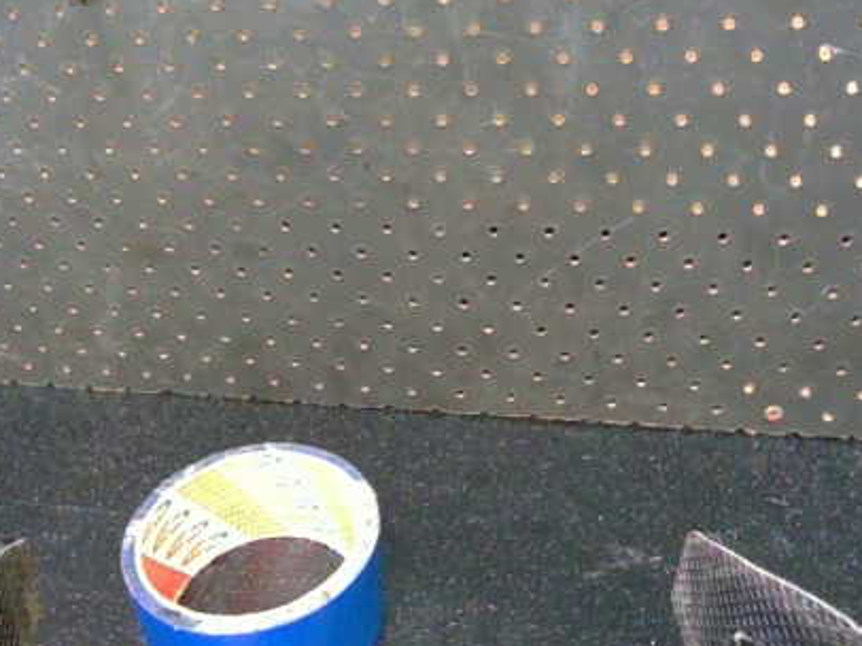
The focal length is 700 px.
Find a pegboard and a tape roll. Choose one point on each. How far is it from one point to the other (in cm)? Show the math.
Pegboard: at (608, 185), depth ≈ 31.2 cm
Tape roll: at (249, 549), depth ≈ 30.3 cm
Difference across the image ≈ 22.6 cm
Depth difference = 31.2 − 30.3 = 0.9 cm
Distance = √(difference across the image² + depth difference²) = √(22.6² + 0.9²) = 22.6 cm
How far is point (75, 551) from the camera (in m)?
0.308
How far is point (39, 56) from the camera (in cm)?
33.6
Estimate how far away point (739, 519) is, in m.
0.305
